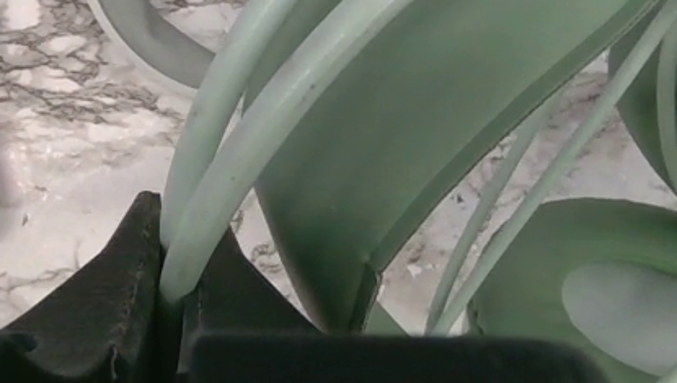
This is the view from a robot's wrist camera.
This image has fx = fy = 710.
Question: From this vantage point, how far off is the point at column 317, row 158?
(1) 11.2cm (2) 5.8cm (3) 3.0cm
Answer: 1

Question: Pick the nearer of the point at column 457, row 225 and the point at column 247, row 351.
(1) the point at column 457, row 225 (2) the point at column 247, row 351
Answer: 2

Question: The point at column 30, row 10 closer than 20cm to the lens?
(1) Yes (2) No
Answer: 2

Question: What distance separates the point at column 568, row 39 from the camera?
(1) 20.6cm (2) 2.4cm (3) 4.9cm (4) 10.1cm
Answer: 4

